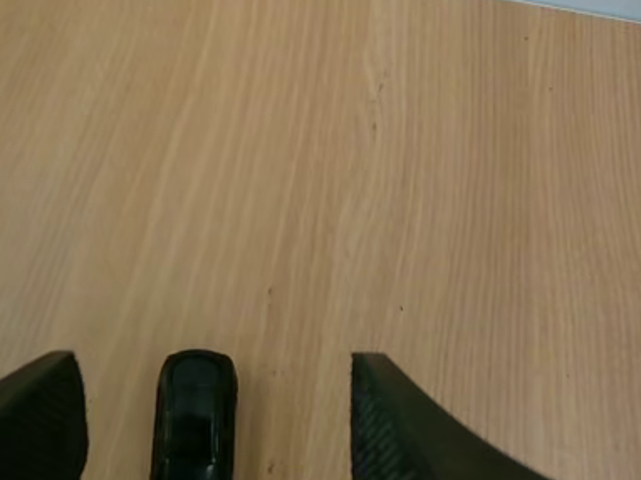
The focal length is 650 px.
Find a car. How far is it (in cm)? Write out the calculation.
Pixel: (192, 452)
Opposite edges: (151, 455), (233, 460)
Span in pixels = sqrt((233 - 151)^2 + (460 - 455)^2) = 82 px
Physical span ≈ 2.7 cm
Distance = focal length * physical span / span in pixels = 650 * 2.7 / 82 = 21.4 cm
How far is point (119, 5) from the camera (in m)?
0.324
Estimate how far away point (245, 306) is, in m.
0.257
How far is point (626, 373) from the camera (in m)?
0.256
